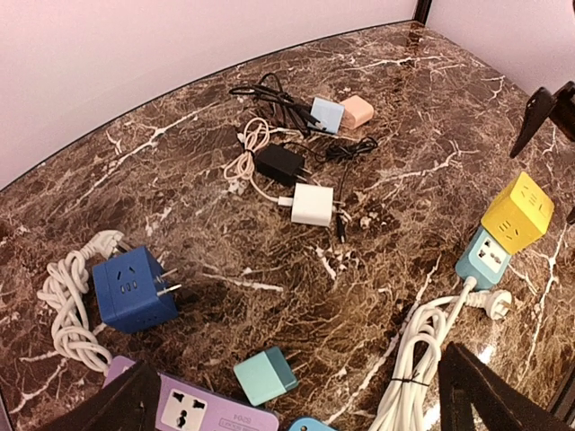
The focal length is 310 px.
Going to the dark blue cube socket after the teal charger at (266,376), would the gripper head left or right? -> left
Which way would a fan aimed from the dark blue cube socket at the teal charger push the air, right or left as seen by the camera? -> right
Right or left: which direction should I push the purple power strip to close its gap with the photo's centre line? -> right
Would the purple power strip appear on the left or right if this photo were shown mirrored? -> right
